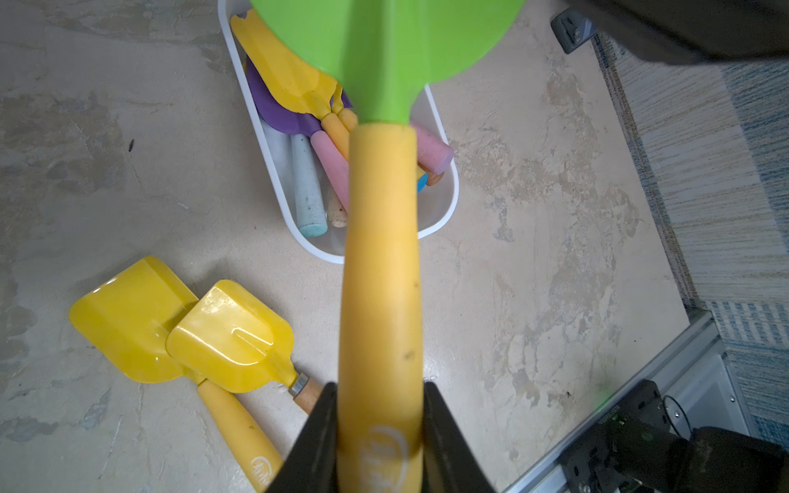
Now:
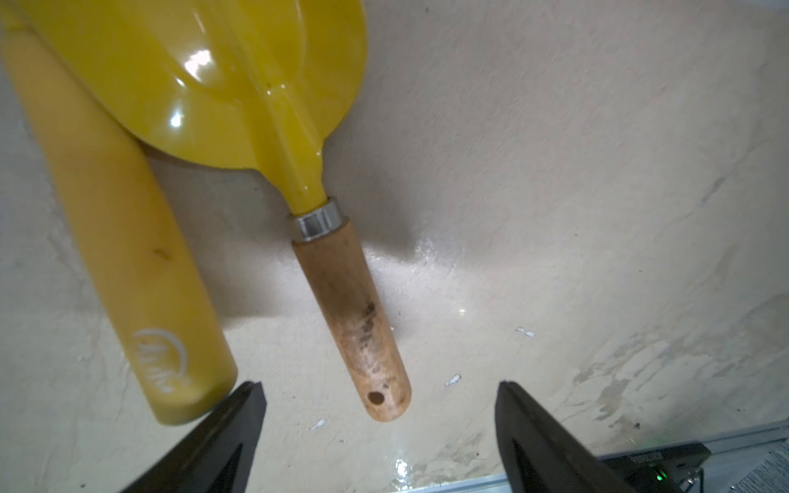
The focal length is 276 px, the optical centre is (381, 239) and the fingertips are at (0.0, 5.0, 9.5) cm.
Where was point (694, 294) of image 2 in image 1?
[504, 305]
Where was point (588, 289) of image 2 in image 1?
[442, 338]
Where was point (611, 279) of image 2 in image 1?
[449, 326]
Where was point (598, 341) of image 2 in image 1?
[477, 358]
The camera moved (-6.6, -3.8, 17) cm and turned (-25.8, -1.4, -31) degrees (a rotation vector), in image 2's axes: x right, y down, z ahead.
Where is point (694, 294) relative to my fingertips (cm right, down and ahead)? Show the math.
Match in image 1: (504, 305)
Lens distortion: small
With the camera's turn undone = (504, 305) rotated by (25.8, 1.4, 31) degrees = (488, 239)
Disparity in x = 488 - 694 = -206 px
Pixels from centre = 488 - 381 = 107 px
Depth = (focal length * move right - pixels from centre * move ahead) / disparity = (276 * (-6.6) - 107 * 17) / (-206) = (-1821.6 - 1819) / (-206) = -3640.6 / (-206) = 17.7 cm
Right of the camera ~ 20.2 cm
Down from the camera ~ 3.4 cm
Offset = (right, down, depth) - fingertips = (20.2, 3.4, 17.7) - (0.0, 5.0, 9.5) = (20.2, -1.6, 8.2) cm
Would the fingertips close on that exact spot? no
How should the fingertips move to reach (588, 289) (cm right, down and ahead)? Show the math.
Match in image 1: (442, 338)
Lens distortion: small
With the camera's turn undone = (442, 338) rotated by (25.8, 1.4, 31) degrees = (420, 233)
Disparity in x = 420 - 588 = -168 px
Pixels from centre = 420 - 381 = 39 px
Depth = (focal length * move right - pixels from centre * move ahead) / disparity = (276 * (-6.6) - 39 * 17) / (-168) = (-1821.6 - 663) / (-168) = -2484.6 / (-168) = 14.8 cm
Right of the camera ~ 11.2 cm
Down from the camera ~ 2.5 cm
Offset = (right, down, depth) - fingertips = (11.2, 2.5, 14.8) - (0.0, 5.0, 9.5) = (11.2, -2.5, 5.3) cm
Would the fingertips close on that exact spot? no
